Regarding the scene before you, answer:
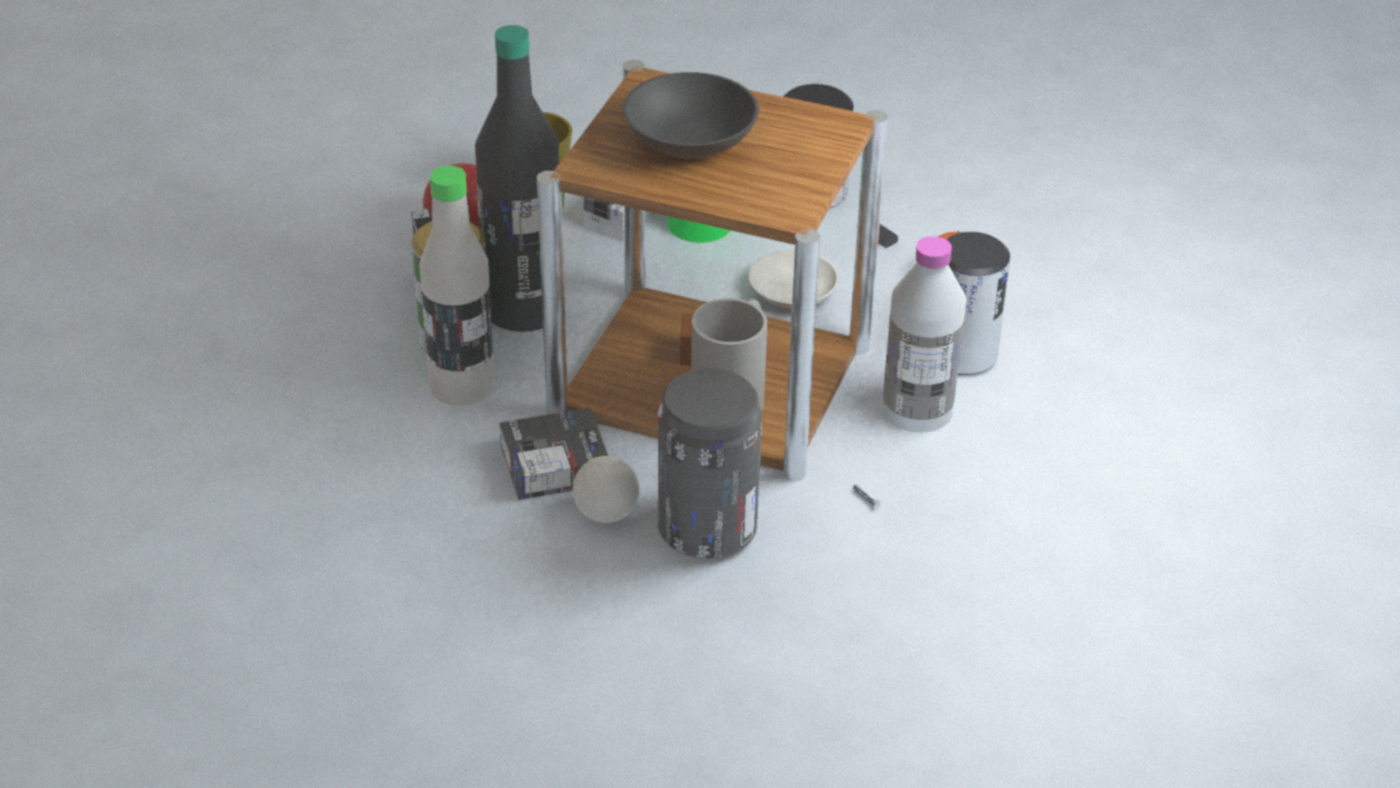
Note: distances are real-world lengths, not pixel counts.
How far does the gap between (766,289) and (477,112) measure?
43.9 cm

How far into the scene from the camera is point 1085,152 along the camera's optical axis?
2.355 m

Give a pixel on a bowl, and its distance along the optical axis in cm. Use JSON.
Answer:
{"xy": [691, 113], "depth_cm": 191.8}

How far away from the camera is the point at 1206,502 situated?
6.350 feet

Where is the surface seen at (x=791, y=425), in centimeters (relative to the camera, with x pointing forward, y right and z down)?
(190.9, 7.8, 2.7)

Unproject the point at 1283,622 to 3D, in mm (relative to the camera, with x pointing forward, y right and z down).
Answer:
(1825, 478, 187)

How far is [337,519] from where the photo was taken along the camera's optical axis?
190.3cm

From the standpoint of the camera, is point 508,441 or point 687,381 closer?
point 687,381

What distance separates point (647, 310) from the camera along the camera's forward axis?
2.114 metres

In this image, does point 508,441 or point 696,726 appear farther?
point 508,441

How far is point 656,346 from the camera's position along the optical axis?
207.2cm

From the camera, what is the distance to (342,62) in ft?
8.109

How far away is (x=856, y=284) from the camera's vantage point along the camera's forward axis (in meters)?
2.038

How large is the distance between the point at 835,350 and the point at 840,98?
297mm

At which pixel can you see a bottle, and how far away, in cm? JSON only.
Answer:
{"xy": [924, 342], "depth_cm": 193.5}

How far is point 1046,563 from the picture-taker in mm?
1874

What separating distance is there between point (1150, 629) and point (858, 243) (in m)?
0.442

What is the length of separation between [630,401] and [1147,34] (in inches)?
34.95

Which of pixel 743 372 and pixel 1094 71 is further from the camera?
pixel 1094 71
